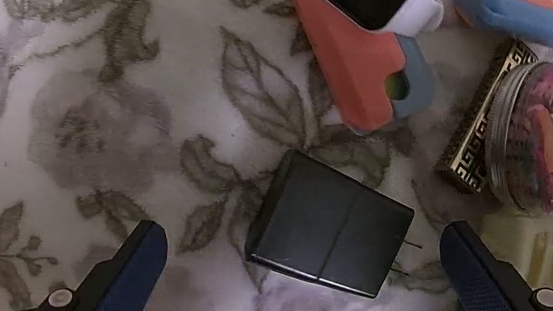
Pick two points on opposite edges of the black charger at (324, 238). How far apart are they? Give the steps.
Actual span: about 3.9 cm
Opposite edges: (305, 281), (352, 178)
Span in pixels = sqrt((352 - 305)^2 + (281 - 178)^2) = 113 px
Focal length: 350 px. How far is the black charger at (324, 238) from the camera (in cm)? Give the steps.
Depth = focal length * actual span / span in pixels = 350 * 3.9 / 113 = 12.1 cm
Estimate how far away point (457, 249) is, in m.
0.10
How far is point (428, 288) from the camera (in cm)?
14.3
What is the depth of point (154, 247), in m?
0.10
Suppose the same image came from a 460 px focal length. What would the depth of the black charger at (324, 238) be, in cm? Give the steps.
Depth = focal length * actual span / span in pixels = 460 * 3.9 / 113 = 15.9 cm
